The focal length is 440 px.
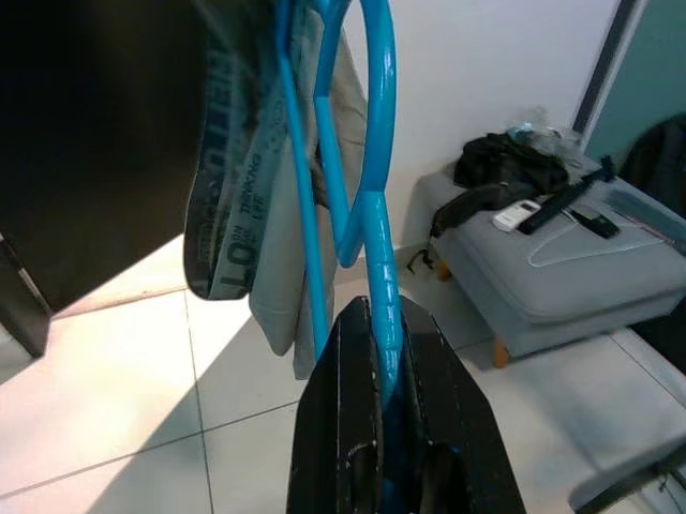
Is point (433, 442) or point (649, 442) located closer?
point (433, 442)

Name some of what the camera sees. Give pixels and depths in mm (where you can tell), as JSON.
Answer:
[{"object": "hanger", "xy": [376, 251]}, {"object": "grey ottoman", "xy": [556, 273], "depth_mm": 851}]

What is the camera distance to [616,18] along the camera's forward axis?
1056 mm

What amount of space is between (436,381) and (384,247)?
0.03 m

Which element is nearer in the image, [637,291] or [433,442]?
[433,442]

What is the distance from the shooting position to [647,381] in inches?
40.36

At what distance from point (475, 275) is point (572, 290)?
0.21 meters

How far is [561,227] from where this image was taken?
0.94 meters

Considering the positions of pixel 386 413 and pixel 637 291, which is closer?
pixel 386 413

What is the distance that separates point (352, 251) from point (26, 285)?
1.26 meters

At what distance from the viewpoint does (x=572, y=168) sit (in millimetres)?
1028

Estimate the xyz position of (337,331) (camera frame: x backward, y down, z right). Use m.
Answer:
(-0.082, 0.016, -0.001)

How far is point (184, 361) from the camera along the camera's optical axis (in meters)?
1.08

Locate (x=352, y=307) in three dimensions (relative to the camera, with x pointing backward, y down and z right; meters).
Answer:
(-0.090, 0.012, 0.002)

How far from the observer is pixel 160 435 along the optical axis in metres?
0.96

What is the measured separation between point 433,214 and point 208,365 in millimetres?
675

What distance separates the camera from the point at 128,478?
2.897 feet

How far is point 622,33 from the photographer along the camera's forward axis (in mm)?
1083
